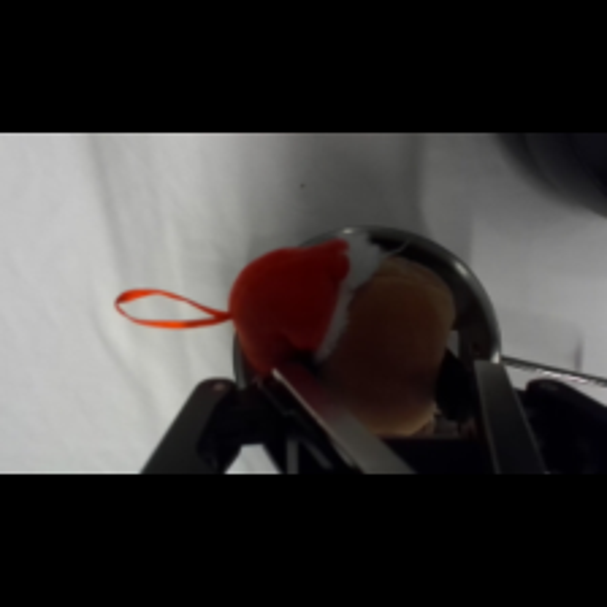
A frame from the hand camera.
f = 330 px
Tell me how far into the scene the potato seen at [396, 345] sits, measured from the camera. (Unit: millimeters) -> 119 mm
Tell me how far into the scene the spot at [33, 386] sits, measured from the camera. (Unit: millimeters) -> 225 mm
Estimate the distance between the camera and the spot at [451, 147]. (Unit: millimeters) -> 185 mm
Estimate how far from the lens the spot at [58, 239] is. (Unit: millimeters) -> 204 mm
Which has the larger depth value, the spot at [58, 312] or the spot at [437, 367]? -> The spot at [58, 312]
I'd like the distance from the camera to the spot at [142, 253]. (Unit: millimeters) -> 204 mm
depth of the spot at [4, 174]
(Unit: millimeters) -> 197 mm
